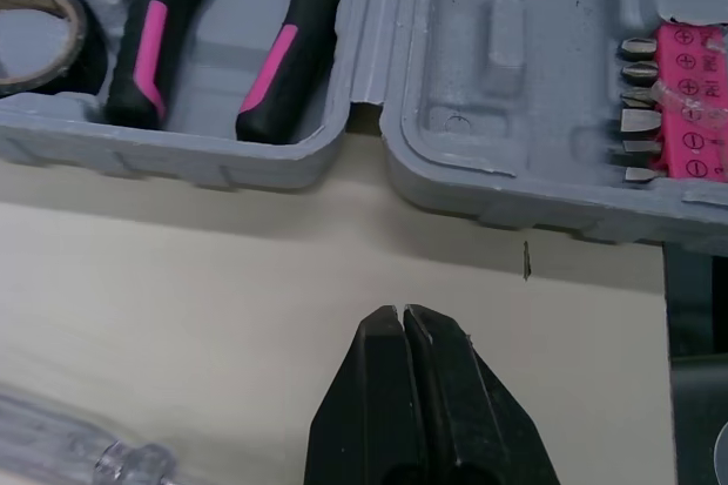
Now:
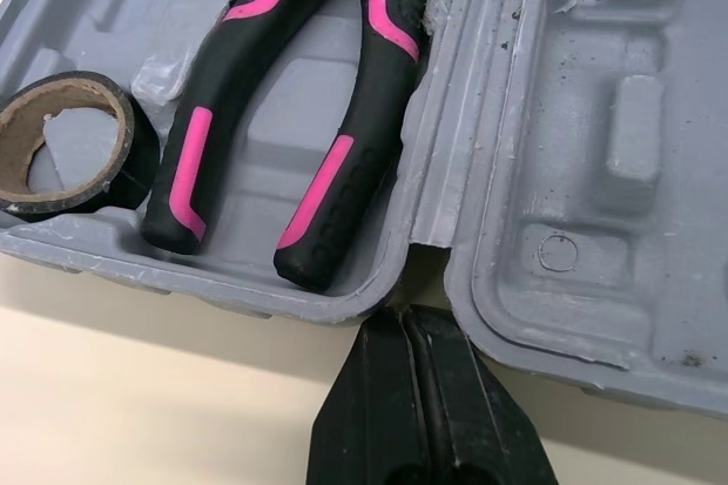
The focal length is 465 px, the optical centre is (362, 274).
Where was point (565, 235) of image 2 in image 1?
[461, 115]
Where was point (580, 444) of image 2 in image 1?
[484, 262]
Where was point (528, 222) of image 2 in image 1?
[435, 104]
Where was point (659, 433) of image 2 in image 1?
[536, 249]
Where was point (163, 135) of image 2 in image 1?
[114, 34]
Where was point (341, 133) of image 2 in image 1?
[286, 23]
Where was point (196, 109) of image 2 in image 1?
[152, 2]
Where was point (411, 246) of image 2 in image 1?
[352, 104]
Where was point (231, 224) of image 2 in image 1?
[185, 113]
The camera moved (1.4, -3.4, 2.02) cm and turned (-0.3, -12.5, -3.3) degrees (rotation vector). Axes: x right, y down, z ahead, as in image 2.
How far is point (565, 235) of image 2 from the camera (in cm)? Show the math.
Match in image 1: (461, 115)
Lens distortion: small
Without the rotation = (461, 115) rotated by (0.3, 12.5, 3.3) degrees = (585, 109)
Shift in y = 109 - 235 = -126 px
Pixels from centre = 109 - 274 = -165 px
Depth = (focal length × move down - pixels from centre × move ahead) / shift = (465 × (-3.4) - (-165) × 2.02) / (-126) = (-1581 - (-333.3)) / (-126) = -1247.7 / (-126) = 9.9 cm
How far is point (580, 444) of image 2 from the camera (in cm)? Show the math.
Match in image 1: (484, 262)
Lens distortion: small
Without the rotation = (484, 262) rotated by (0.3, 12.5, 3.3) degrees = (602, 269)
Shift in y = 269 - 444 = -175 px
Pixels from centre = 269 - 274 = -5 px
Depth = (focal length × move down - pixels from centre × move ahead) / shift = (465 × (-3.4) - (-5) × 2.02) / (-175) = (-1581 - (-10.1)) / (-175) = -1570.9 / (-175) = 9.0 cm
